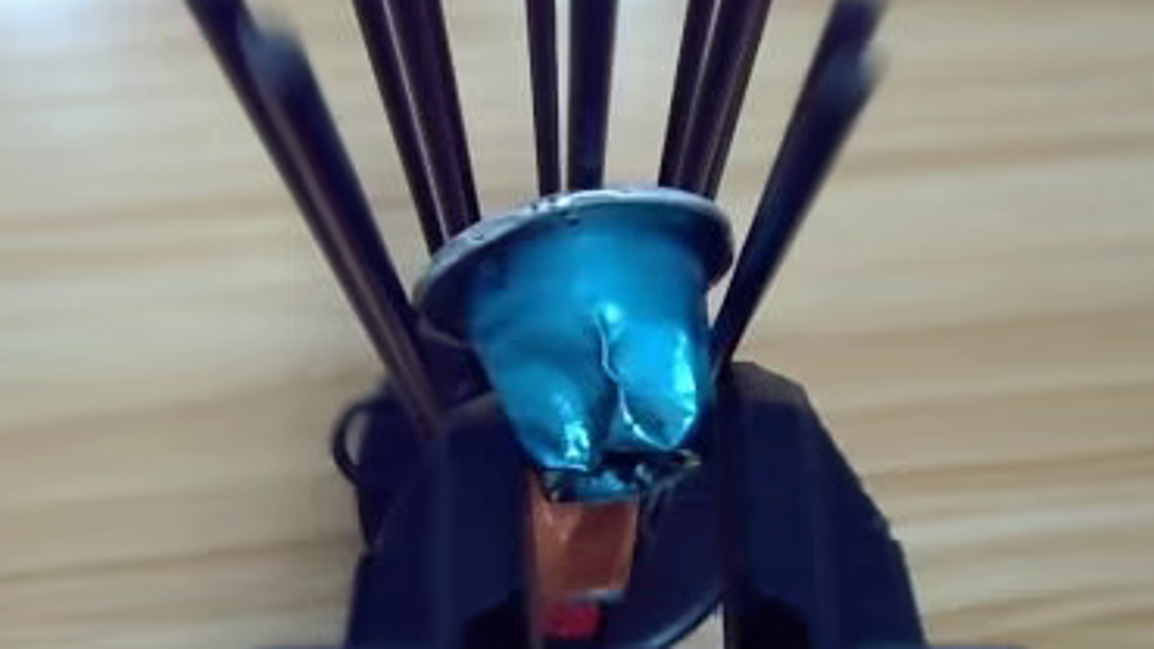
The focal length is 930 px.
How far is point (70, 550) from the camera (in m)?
0.24
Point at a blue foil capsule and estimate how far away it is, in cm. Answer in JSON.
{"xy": [569, 294], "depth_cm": 10.5}
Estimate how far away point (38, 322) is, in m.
0.26
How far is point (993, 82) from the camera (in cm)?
29.8
